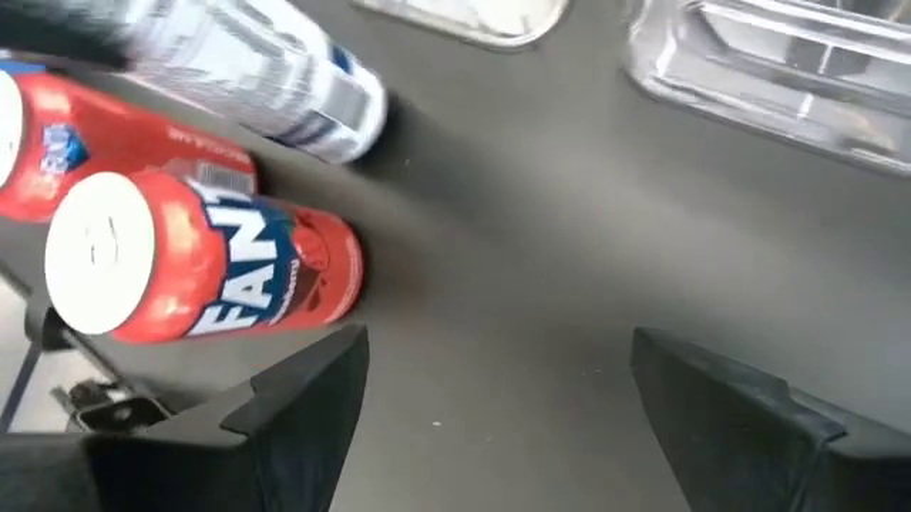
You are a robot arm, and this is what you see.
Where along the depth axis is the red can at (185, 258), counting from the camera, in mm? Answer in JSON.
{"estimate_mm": 159}
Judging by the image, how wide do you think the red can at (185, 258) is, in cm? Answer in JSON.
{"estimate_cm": 6}
